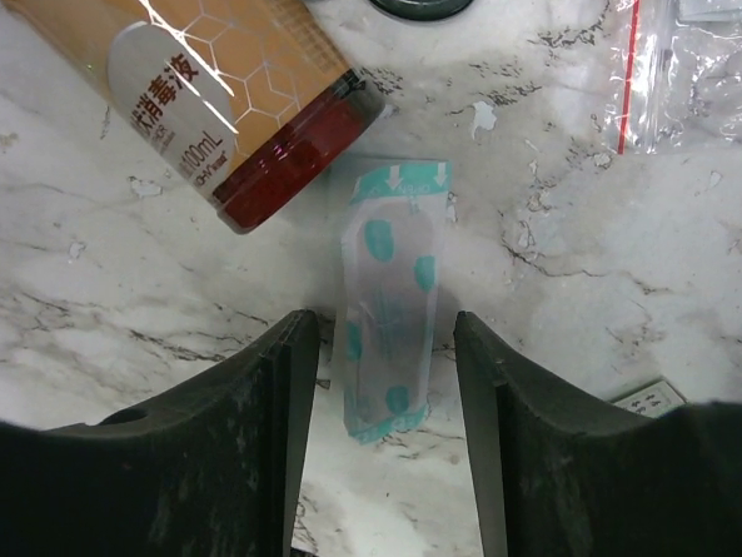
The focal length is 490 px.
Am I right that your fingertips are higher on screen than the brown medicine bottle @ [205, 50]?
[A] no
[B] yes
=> [A]
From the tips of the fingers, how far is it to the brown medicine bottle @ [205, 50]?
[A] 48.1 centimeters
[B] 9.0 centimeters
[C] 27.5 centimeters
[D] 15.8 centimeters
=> [B]
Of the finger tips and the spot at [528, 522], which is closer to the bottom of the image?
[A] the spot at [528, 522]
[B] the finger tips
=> [A]
